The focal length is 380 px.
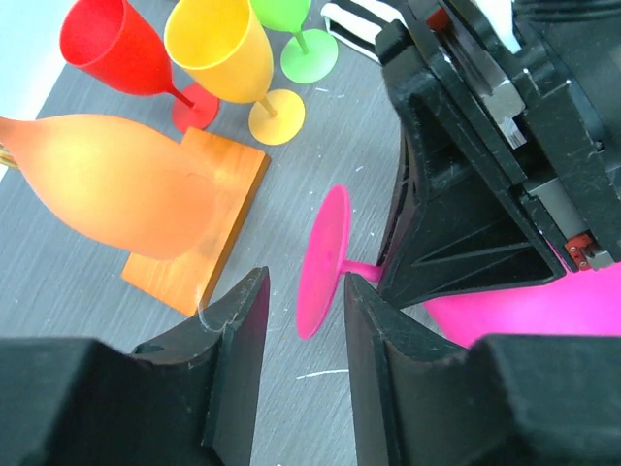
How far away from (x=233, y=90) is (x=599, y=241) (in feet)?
1.035

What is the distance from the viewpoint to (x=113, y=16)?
1.276ft

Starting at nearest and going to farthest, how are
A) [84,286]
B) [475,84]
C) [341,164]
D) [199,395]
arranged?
[199,395]
[475,84]
[341,164]
[84,286]

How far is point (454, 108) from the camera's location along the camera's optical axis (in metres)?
0.095

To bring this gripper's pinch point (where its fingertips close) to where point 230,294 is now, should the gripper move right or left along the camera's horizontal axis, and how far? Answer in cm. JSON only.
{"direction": "left", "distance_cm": 2.2}

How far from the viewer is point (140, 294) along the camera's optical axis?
19.16 inches

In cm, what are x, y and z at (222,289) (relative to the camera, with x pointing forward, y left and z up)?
(45.4, 10.5, -6.6)

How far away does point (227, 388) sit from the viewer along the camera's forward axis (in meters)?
0.077

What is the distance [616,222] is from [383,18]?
16.22 inches

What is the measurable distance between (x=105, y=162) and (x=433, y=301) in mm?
185

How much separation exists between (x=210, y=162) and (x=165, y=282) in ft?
0.506

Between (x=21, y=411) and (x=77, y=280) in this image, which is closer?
(x=21, y=411)

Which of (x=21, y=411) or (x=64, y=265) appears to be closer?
(x=21, y=411)

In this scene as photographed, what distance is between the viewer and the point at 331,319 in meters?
0.409

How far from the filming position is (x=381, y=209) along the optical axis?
16.32 inches

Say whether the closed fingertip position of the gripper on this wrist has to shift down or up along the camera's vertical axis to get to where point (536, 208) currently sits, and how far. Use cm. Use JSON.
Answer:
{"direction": "up", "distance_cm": 2.5}

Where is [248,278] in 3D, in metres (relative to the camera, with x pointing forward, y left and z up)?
(0.133, 0.022, -0.015)

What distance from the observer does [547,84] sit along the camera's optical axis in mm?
82

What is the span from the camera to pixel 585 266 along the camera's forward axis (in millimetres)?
130

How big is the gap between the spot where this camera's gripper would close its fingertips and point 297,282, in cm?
28.1

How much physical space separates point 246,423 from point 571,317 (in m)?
0.150

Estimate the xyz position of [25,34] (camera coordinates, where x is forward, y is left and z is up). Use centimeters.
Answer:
(56.9, 43.1, 30.3)

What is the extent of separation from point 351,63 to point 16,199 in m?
0.544

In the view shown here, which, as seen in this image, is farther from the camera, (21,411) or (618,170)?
(618,170)

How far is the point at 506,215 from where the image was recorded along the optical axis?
13.5cm

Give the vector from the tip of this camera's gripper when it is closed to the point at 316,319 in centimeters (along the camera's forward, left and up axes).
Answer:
(2.0, -0.5, -2.1)

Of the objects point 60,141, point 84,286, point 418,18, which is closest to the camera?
point 418,18
